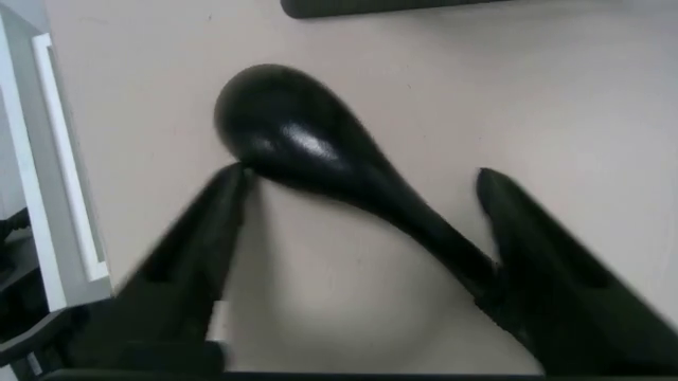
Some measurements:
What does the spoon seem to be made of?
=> Smooth, glossy plastic.
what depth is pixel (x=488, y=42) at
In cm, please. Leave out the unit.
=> 15.6
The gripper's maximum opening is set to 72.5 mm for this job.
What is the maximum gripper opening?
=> The maximum gripper opening is 72.5 mm.
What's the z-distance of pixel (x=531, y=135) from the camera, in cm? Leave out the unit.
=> 15.0
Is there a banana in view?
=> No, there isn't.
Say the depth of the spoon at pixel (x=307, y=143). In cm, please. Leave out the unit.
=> 10.9
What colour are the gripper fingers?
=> Black.
